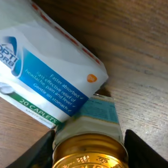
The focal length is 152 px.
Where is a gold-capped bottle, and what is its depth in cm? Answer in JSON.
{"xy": [89, 149], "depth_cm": 6.8}
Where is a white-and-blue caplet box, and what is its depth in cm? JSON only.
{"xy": [21, 60], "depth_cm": 6.9}
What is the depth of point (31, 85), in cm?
7.4
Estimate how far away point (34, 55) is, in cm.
7.0
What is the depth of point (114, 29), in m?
0.092
